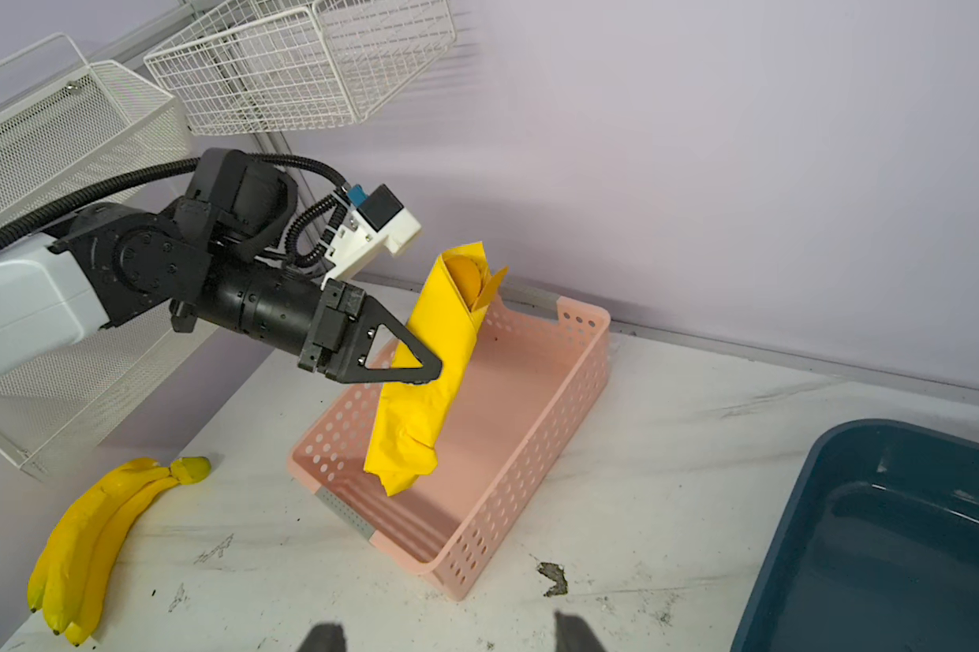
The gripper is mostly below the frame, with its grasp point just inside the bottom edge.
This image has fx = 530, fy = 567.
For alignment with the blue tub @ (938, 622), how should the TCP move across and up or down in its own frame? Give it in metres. To line the gripper up with the blue tub @ (938, 622) in its own frame, it should move 0.332 m to the right and 0.225 m down.
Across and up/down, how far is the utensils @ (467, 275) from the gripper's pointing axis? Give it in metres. The in-plane displacement from the gripper axis to the utensils @ (467, 275) amounts to 0.028 m to the right and 0.070 m down.
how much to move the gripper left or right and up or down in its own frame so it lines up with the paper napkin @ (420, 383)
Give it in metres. The gripper should go 0.012 m to the left and 0.128 m down.
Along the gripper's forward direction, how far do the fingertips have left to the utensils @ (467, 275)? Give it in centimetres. 37.0 cm.
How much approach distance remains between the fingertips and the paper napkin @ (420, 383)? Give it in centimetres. I'd say 30.0 cm.
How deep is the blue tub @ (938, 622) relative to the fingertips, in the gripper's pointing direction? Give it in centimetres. Approx. 17.0 cm.
